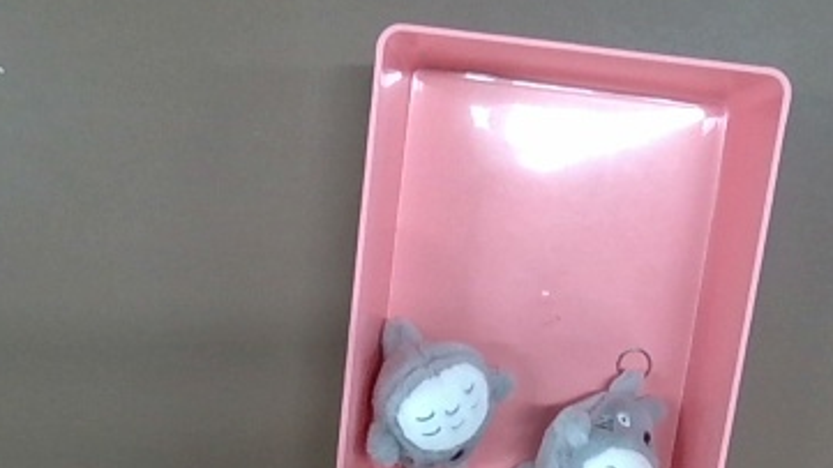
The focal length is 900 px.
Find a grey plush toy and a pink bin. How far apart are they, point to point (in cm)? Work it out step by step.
Grey plush toy: pixel (434, 395), depth ≈ 58.9 cm
Pink bin: pixel (568, 199), depth ≈ 62.4 cm
Offset across the image ≈ 16.3 cm
Depth offset = 62.4 - 58.9 = 3.5 cm
Straight-line distance = sqrt(offset across the image^2 + depth offset^2) = sqrt(16.3^2 + 3.5^2) = 16.7 cm
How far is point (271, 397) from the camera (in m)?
0.66
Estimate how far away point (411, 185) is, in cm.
62.8
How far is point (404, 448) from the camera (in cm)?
60.2
